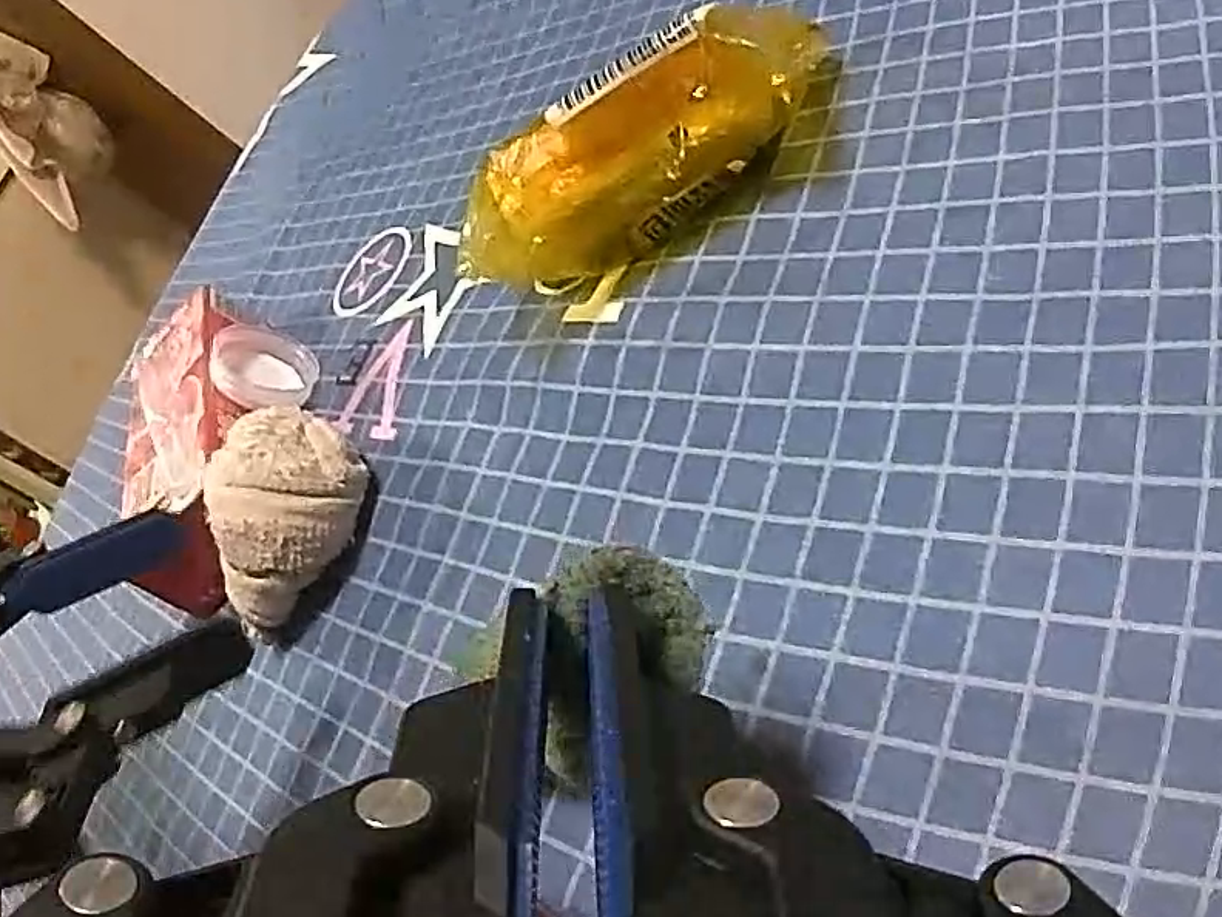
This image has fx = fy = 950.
1. Would you need to add to the rag's x-coordinate to reach the centre's x?
yes
2. From the camera's view, which side of the packet at (175,411) should you push, right or left, to slide it away from the wrapper?
right
3. Zoomed in at the bottom of this image and scrolling up, which of the packet at (175,411) or the wrapper comes into view first?
the packet
4. After trading the spots of the packet at (175,411) and the wrapper, which way would the wrapper have moved in the picture, left or right?
left
5. Which side of the rag would you tap to send it away from the middle of the picture, right or left?
right
